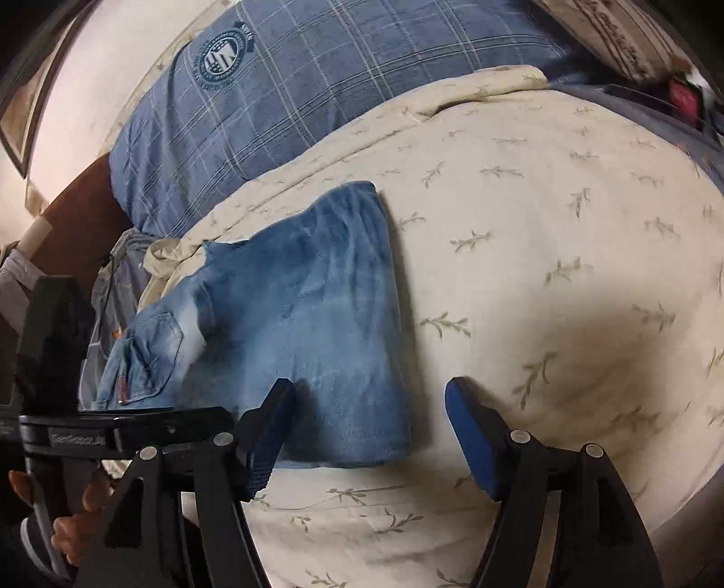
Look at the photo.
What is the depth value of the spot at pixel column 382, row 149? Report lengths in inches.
Approximately 10.3 inches.
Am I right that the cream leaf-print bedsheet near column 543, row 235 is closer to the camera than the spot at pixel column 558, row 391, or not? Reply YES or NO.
NO
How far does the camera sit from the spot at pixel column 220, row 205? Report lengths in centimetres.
Around 47.2 centimetres.
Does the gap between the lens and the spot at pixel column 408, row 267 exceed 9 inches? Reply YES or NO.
NO
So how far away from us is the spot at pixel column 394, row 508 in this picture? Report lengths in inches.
I'd estimate 4.1 inches.
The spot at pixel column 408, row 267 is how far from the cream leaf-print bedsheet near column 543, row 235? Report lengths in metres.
The distance is about 0.078 metres.
